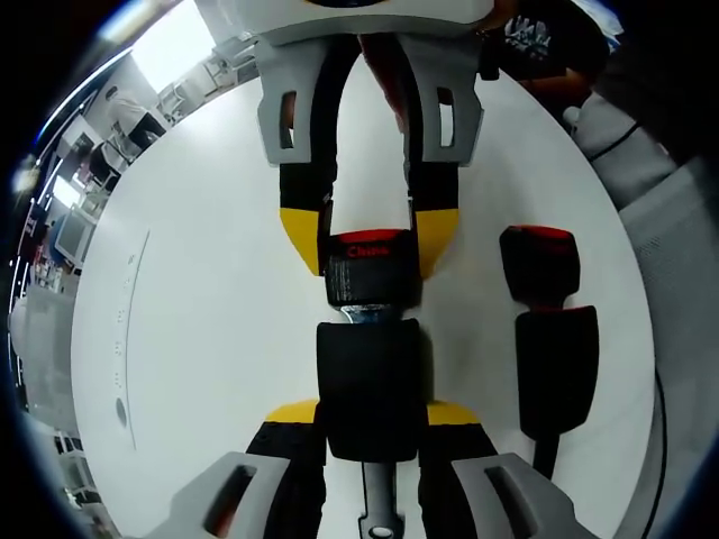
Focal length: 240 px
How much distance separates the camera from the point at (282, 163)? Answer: 9.3 centimetres
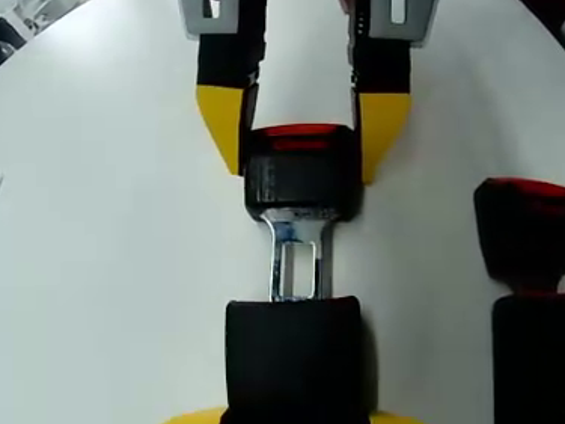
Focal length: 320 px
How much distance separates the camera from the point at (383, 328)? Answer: 12.7 centimetres
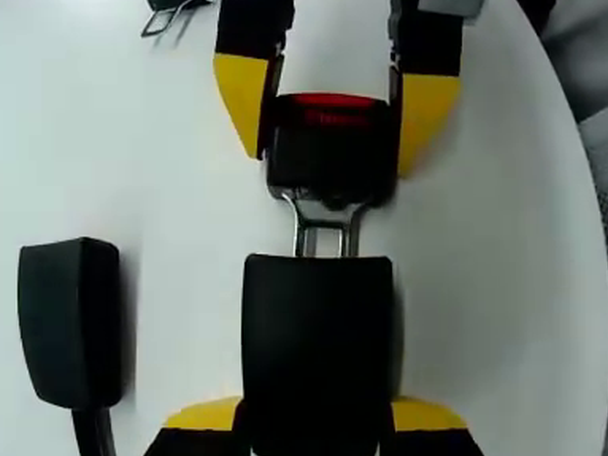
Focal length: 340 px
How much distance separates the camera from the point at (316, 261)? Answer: 10.4 centimetres
